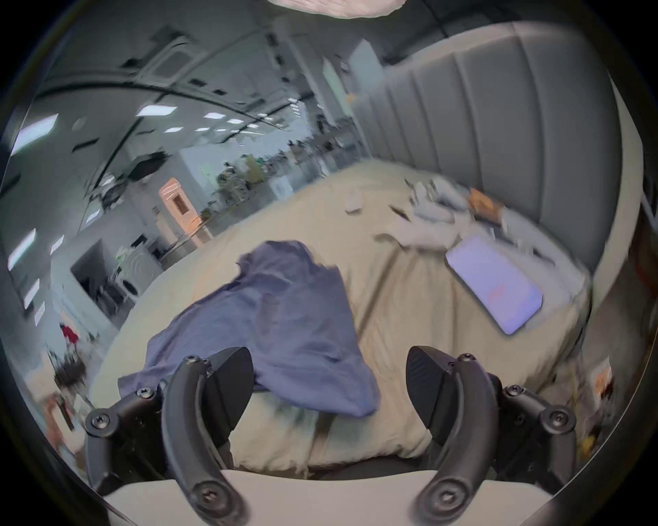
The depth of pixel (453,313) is 23 centimetres.
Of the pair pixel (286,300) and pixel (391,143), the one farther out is pixel (391,143).
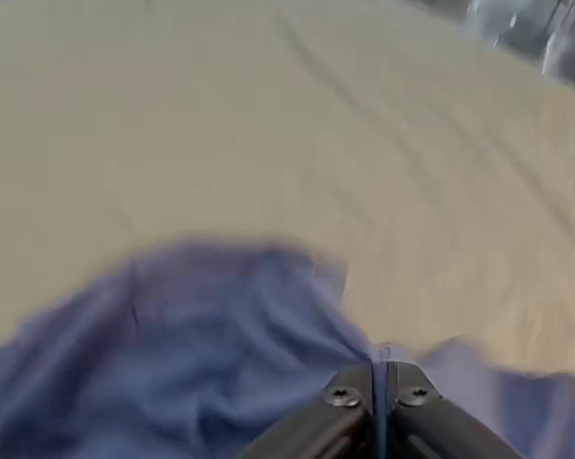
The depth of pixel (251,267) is 30 centimetres.
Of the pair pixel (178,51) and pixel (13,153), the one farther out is pixel (178,51).
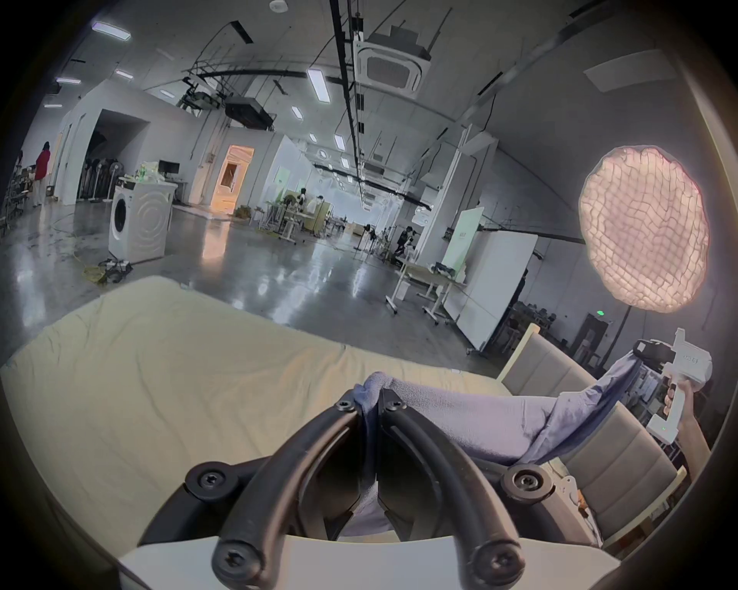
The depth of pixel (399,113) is 504 centimetres.
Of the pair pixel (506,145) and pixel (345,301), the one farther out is pixel (506,145).
